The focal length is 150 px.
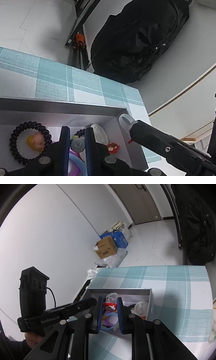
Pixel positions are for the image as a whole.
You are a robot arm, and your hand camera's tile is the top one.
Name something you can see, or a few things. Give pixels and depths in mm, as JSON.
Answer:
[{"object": "grey box", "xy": [52, 105], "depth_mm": 146}]

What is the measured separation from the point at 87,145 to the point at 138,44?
1.415ft

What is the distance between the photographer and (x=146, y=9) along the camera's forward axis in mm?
445

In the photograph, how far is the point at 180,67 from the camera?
1.536 feet

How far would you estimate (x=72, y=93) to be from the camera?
25.3cm

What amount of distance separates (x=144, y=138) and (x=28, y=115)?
12.4 centimetres

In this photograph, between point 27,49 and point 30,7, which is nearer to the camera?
point 27,49

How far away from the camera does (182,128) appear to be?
83.0 cm

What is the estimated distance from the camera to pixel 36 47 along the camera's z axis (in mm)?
872

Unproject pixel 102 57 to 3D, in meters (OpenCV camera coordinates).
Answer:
(-0.020, -0.116, 0.563)

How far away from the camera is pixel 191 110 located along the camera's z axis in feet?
2.020

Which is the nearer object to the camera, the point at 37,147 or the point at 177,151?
the point at 177,151

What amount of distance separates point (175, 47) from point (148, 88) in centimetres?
19.2

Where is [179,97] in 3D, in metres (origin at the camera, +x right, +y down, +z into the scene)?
(0.259, 0.028, 0.480)

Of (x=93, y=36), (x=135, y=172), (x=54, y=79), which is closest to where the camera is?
(x=135, y=172)

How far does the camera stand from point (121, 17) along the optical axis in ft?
1.737

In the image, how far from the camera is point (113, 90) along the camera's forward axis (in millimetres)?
338
